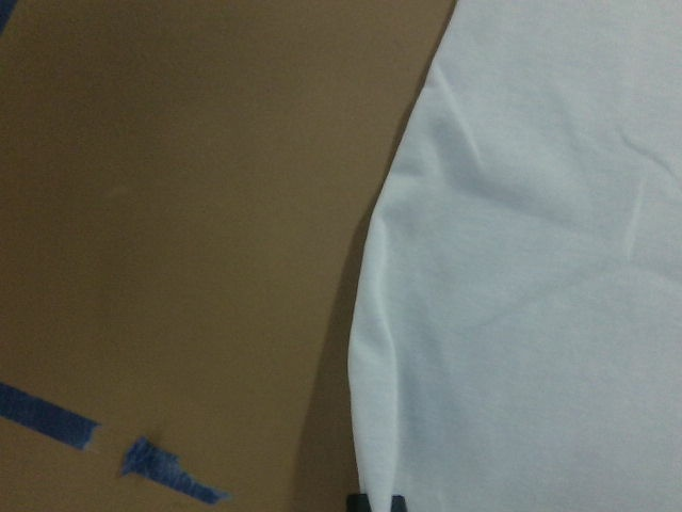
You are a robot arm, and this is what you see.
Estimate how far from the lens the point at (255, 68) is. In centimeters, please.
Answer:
17.7 centimeters
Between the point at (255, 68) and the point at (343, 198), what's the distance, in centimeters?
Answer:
5.7 centimeters
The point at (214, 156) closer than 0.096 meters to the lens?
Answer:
no
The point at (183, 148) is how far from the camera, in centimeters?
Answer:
17.4 centimeters
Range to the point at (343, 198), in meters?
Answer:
0.172 meters
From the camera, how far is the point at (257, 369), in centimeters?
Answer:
16.7 centimeters
